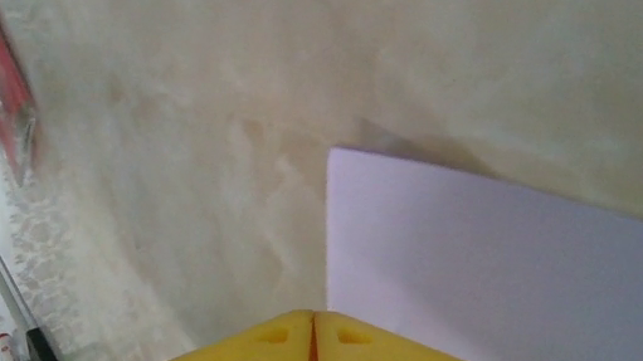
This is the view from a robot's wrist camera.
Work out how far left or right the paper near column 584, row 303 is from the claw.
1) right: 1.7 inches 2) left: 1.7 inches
1)

